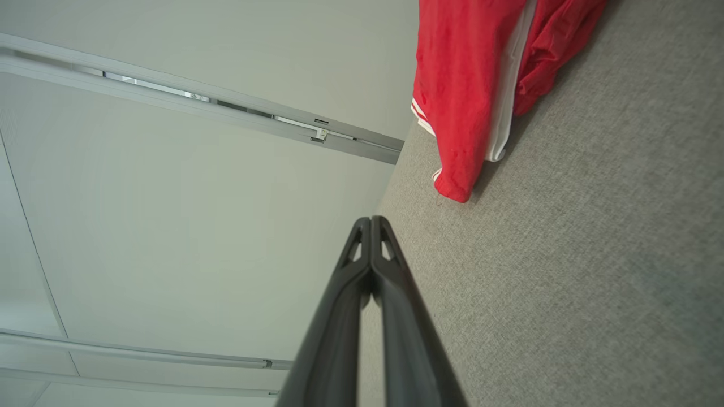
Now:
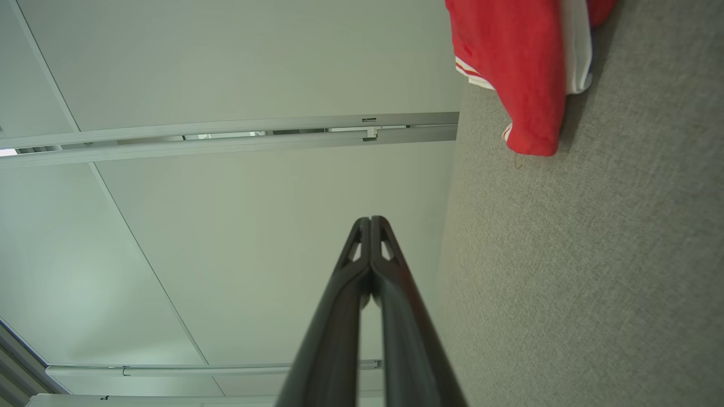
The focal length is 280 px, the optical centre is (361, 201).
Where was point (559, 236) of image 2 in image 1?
[454, 267]
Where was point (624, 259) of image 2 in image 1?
[494, 293]
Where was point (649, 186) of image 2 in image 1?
[522, 243]
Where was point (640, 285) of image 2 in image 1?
[501, 314]
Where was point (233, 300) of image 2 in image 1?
[119, 270]
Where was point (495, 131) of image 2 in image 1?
[428, 170]
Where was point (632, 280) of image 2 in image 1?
[496, 310]
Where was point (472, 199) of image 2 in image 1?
[394, 221]
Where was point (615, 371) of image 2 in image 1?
[471, 379]
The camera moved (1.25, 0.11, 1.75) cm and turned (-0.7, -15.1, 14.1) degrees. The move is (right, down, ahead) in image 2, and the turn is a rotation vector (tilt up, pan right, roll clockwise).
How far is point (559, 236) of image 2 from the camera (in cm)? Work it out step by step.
In image 1: (454, 267)
Lens distortion: small
With the camera's turn undone = (454, 267) rotated by (0.7, 15.1, -14.1) degrees = (561, 235)
Shift in x = 561 - 559 = 2 px, too small to triangulate
Estimated depth ~ 17.9 cm
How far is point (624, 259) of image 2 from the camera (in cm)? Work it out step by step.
In image 1: (494, 293)
Lens distortion: too large to triangulate
Estimated depth ~ 13.6 cm
